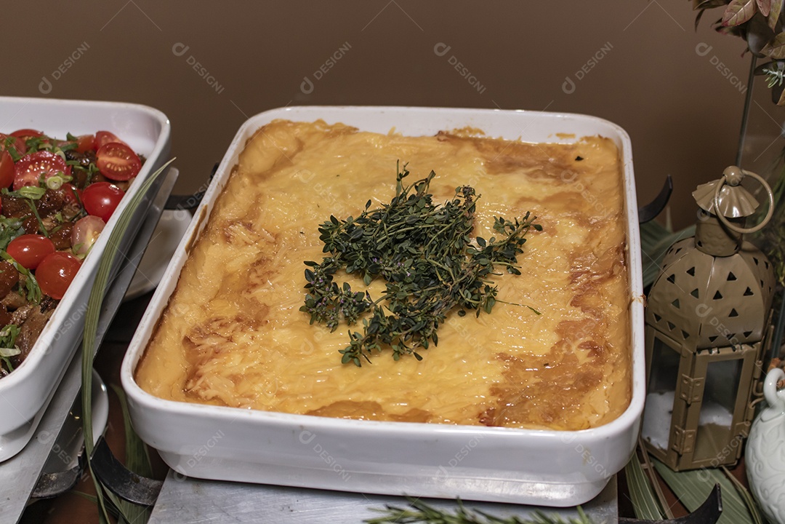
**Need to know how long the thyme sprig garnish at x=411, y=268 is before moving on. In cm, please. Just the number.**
14.3

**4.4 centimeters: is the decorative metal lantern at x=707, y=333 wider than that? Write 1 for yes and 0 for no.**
1

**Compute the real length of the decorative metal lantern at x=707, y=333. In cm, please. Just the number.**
18.6

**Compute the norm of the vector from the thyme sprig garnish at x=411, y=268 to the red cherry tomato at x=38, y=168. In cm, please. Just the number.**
28.0

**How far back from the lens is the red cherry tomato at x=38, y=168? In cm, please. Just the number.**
81.0

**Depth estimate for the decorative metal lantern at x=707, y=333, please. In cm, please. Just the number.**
72.6

